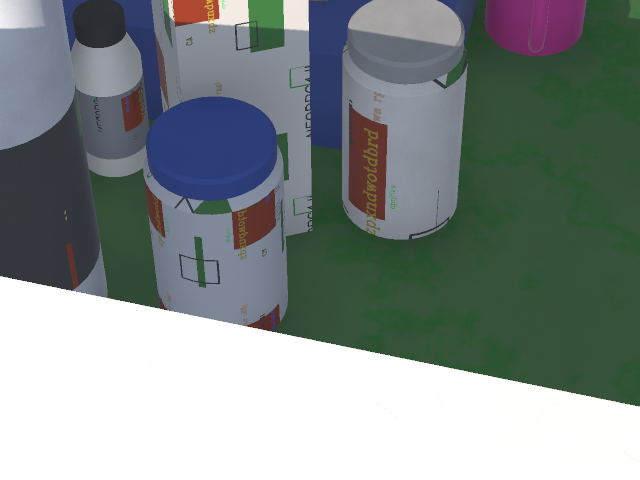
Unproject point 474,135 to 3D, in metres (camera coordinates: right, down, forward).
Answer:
(0.098, -0.066, 0.996)

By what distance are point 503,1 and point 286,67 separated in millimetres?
244

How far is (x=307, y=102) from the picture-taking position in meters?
0.86

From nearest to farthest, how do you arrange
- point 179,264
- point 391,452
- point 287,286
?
point 391,452
point 179,264
point 287,286

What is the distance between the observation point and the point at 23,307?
373mm

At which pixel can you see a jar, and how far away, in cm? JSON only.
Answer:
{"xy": [218, 212], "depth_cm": 79.1}

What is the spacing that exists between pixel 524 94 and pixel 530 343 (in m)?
0.21

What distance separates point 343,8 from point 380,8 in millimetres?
220

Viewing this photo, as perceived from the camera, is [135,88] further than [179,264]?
Yes

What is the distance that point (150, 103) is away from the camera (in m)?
1.00

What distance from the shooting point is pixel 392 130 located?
863 mm

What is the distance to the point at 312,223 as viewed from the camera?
0.94 metres

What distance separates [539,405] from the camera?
351 mm

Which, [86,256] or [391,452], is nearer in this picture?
[391,452]

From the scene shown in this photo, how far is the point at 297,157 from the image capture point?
0.89 metres

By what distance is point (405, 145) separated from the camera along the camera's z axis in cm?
87.0

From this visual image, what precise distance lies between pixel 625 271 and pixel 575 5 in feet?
0.69

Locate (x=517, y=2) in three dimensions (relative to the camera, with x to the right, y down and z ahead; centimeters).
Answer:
(12.9, -15.5, 102.5)
